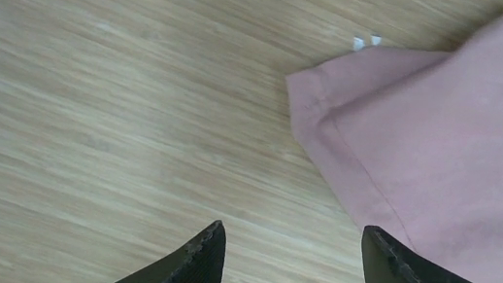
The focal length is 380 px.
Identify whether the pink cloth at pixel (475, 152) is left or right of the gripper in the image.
right
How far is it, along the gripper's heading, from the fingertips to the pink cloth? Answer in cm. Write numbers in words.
eight centimetres
